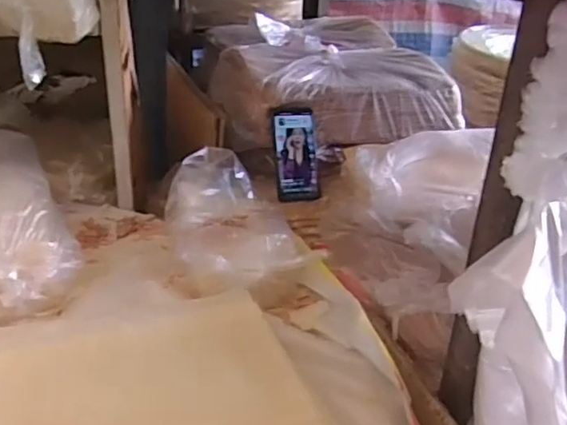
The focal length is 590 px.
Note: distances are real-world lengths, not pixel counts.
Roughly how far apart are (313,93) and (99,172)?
16.30 inches

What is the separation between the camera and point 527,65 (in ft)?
1.470

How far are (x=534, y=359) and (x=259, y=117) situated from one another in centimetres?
70.3

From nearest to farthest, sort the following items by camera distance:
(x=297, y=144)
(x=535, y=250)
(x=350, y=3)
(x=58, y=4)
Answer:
(x=535, y=250), (x=58, y=4), (x=297, y=144), (x=350, y=3)

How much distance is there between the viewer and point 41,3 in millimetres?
757

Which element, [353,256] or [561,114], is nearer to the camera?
[561,114]

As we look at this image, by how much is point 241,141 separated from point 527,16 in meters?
0.675

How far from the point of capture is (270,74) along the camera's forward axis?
42.60 inches

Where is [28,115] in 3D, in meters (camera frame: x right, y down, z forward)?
(-0.548, -0.208, 1.250)

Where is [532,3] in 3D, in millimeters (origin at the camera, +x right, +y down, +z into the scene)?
(187, -157, 442)

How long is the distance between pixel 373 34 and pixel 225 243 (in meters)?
0.961

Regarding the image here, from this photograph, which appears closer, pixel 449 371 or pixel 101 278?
pixel 449 371

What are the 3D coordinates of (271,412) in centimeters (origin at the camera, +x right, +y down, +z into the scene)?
(-1.1, 18.4, 53.8)

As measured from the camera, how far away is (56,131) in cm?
118.0

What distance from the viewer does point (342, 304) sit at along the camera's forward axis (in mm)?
757

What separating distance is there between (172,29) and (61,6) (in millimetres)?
855

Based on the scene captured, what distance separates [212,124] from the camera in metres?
1.051

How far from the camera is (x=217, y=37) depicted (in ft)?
4.918

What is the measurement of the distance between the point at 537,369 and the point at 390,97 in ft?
2.462

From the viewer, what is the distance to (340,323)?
75.1 centimetres

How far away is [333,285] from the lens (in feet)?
2.509

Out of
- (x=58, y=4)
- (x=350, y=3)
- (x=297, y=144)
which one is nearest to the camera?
(x=58, y=4)
